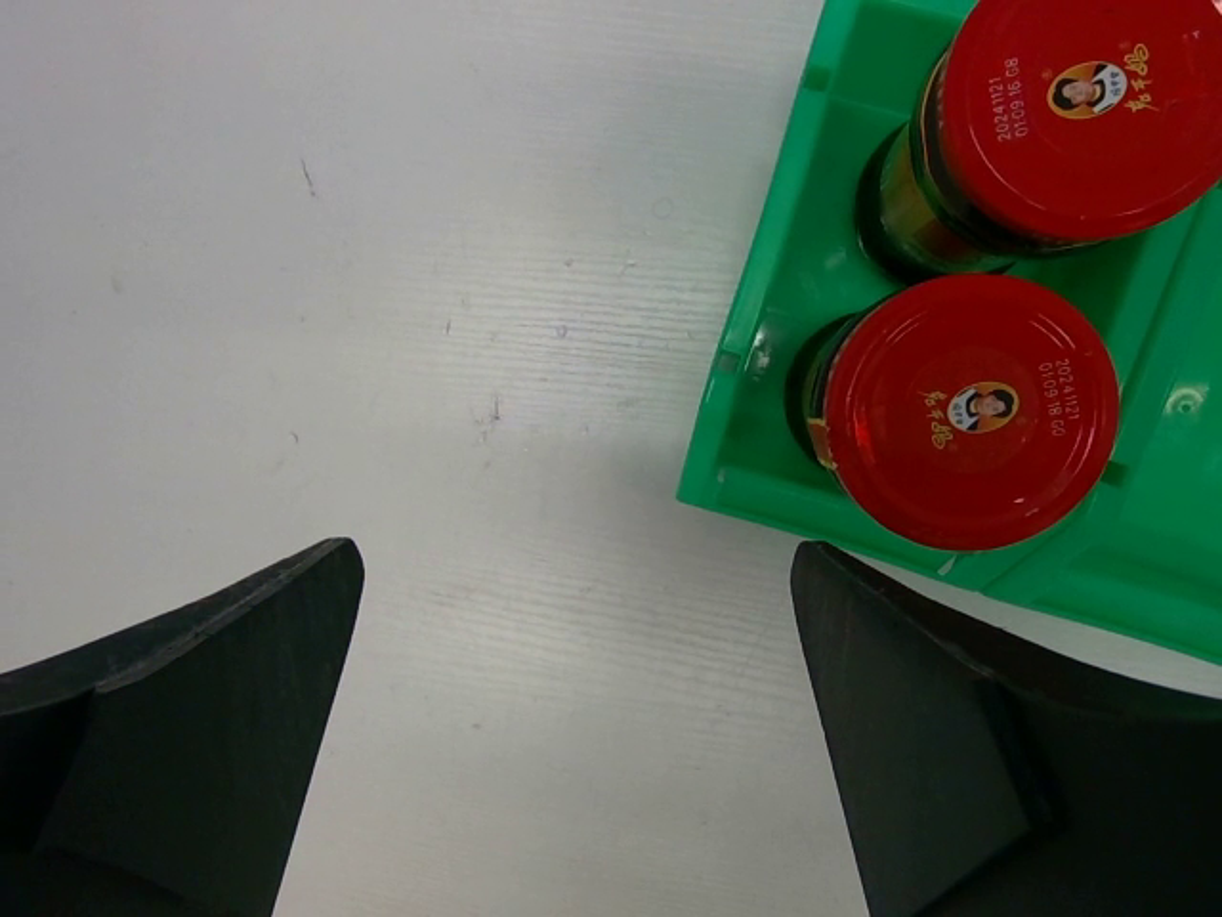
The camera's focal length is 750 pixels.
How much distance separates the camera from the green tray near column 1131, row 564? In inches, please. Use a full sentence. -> The depth of the green tray near column 1131, row 564 is 11.6 inches.
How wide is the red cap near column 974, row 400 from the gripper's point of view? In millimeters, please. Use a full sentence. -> Side to side, the width of the red cap near column 974, row 400 is about 65 millimeters.
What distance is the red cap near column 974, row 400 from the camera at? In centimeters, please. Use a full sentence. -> The range from the camera to the red cap near column 974, row 400 is 17.3 centimeters.
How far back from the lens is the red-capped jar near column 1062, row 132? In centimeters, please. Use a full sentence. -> Relative to the camera, the red-capped jar near column 1062, row 132 sits at a depth of 16.3 centimeters.
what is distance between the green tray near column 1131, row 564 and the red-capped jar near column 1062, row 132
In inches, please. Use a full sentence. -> Measured point to point, the green tray near column 1131, row 564 and the red-capped jar near column 1062, row 132 are 8.1 inches apart.
